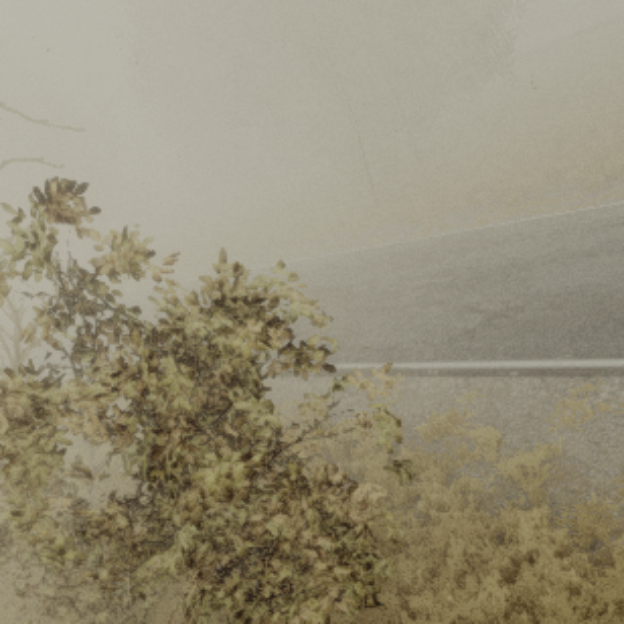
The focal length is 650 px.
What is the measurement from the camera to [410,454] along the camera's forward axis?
9683mm

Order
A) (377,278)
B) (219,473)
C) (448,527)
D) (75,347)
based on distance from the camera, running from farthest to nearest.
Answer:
(377,278), (448,527), (75,347), (219,473)

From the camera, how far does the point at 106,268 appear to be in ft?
16.4

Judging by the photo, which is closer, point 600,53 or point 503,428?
point 503,428

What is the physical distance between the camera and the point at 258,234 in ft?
106

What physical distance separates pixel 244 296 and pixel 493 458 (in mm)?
5772

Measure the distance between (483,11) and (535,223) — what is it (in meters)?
19.1

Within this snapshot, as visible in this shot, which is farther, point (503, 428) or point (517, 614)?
point (503, 428)

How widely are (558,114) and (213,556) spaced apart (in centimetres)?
2543

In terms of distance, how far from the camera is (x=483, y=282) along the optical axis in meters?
14.7

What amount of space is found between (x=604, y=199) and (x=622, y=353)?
8.50 meters

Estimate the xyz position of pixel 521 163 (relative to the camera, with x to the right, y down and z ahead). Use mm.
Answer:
(7372, -4979, 23602)

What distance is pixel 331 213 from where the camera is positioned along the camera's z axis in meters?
28.0

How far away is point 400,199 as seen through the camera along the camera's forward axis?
25.9 m

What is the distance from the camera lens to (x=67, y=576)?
26.6 ft

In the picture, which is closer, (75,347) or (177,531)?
(177,531)

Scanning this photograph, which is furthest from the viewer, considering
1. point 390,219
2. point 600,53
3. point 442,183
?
point 600,53

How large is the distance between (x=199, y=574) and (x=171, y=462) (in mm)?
1865

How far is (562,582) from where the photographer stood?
656cm

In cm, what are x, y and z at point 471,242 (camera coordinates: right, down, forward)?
(430, -174, 1784)

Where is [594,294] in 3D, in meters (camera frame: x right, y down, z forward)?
(5.25, -0.25, 12.00)

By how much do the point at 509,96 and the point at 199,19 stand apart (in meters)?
16.5
